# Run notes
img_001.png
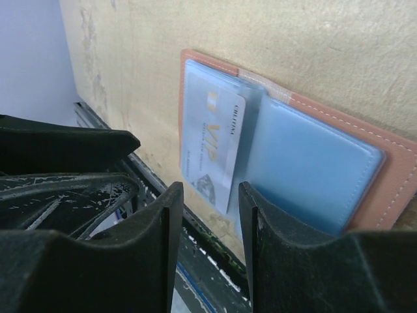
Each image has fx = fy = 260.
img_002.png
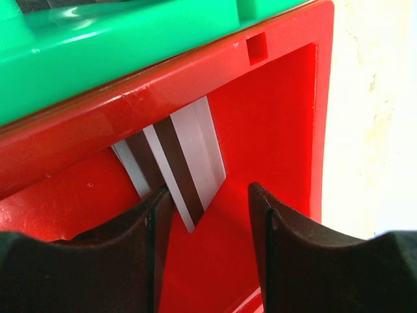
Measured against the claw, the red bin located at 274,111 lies right.
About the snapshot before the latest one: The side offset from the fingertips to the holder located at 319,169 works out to 4.6 centimeters right.
